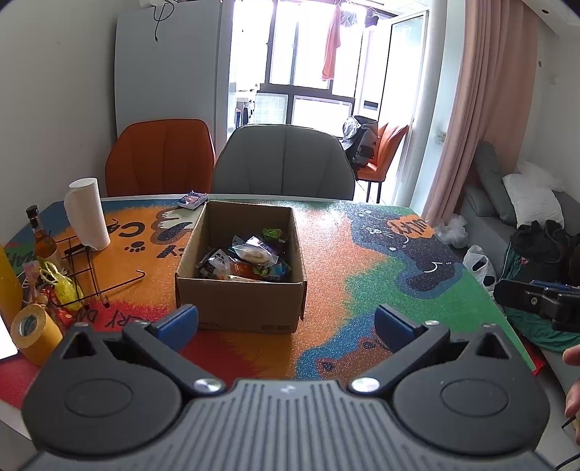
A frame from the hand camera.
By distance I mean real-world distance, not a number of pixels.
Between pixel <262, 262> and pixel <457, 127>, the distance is 193 cm.
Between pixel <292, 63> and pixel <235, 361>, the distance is 334 cm.
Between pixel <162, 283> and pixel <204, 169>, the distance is 64 cm.
